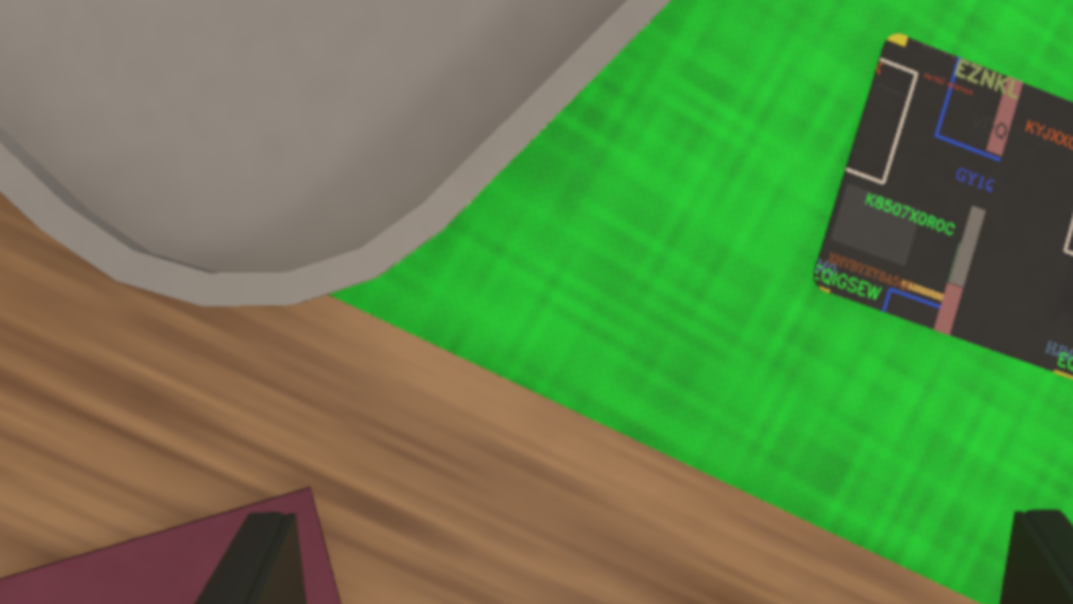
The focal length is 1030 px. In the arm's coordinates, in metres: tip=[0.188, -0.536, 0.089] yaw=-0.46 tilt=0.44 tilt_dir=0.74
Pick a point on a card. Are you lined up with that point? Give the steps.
Card: at (1033, 226)
Spot straight below the gripper: (606, 518)
Gap right in the picture ~ 0.089 m
Gap up in the picture ~ 0.054 m
Picture right, in the arm's axes = (cos(yaw), sin(yaw)) = (cos(-0.46), sin(-0.46)) = (0.896, -0.444)
Picture up, in the arm's axes = (-sin(yaw), cos(yaw)) = (0.444, 0.896)
Move = gap right * picture right + gap up * picture up = 0.089 * (0.896, -0.444) + 0.054 * (0.444, 0.896) = (0.104, 0.009) m
Goal = tip + move = (0.188, -0.536) + (0.104, 0.009) = (0.292, -0.527) m
Length of the move = sqrt(0.104**2 + 0.009**2) = 0.104 m
Lined up (within 0.02 m)? 0.104 >= 0.02, so no
